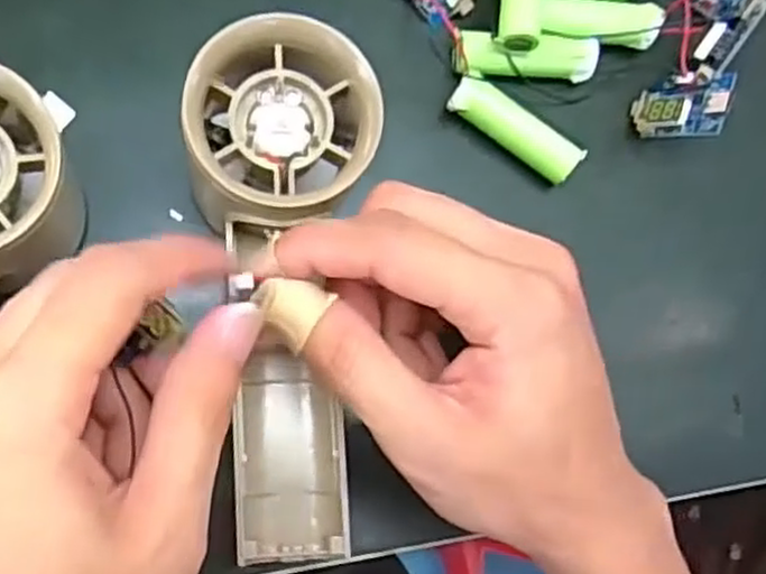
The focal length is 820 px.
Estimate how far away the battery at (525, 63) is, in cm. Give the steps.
Endpoints: (451, 53), (597, 63)
Actual size ~ 5.2 cm
Size in pixels = sqrt((597 - 451)**2 + (63 - 53)**2) = 146 px
Distance from the camera = focal length * actual size / size in pixels = 820 * 5.2 / 146 = 29.2 cm
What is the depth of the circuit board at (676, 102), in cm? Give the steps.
Endpoints: (629, 118), (732, 103)
Actual size ~ 3.6 cm
Size in pixels = sqrt((732 - 629)**2 + (118 - 103)**2) = 104 px
Distance from the camera = focal length * actual size / size in pixels = 820 * 3.6 / 104 = 28.4 cm
